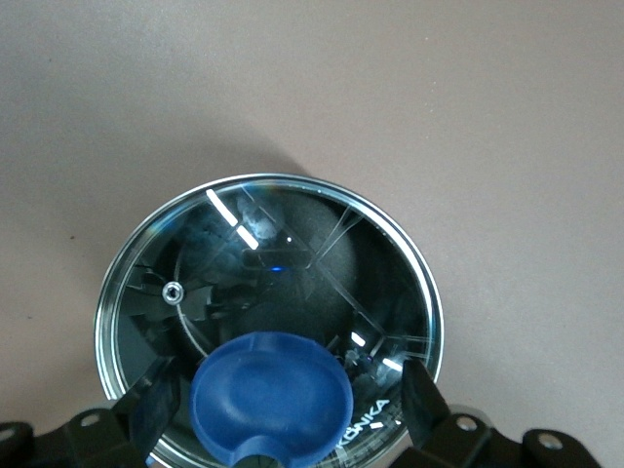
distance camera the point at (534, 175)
0.267 m
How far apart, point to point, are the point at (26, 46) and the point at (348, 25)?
0.200 m
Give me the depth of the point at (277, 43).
0.241 m
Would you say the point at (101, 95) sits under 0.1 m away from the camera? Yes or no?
No
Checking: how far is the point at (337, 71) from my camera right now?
0.246 m
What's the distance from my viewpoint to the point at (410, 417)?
0.134 m
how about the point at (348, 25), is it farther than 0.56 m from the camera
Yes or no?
No
